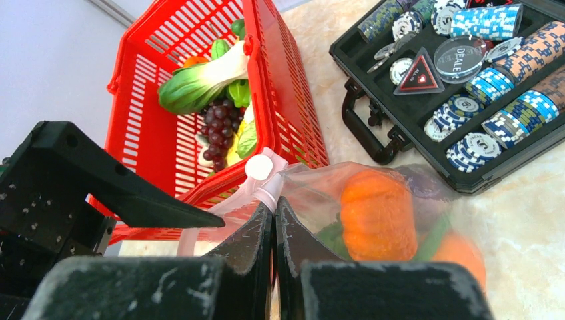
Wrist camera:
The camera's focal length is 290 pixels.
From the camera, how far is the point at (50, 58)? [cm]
Its depth is about 70.8 centimetres.
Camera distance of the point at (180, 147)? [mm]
It's roughly 578 millimetres from the lens.
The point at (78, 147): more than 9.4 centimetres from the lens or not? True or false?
true
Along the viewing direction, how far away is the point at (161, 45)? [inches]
Somewhere near 24.0 inches.
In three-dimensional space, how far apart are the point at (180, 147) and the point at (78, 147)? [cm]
roughly 42.9 centimetres
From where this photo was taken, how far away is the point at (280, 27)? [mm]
The depth is 490 millimetres.
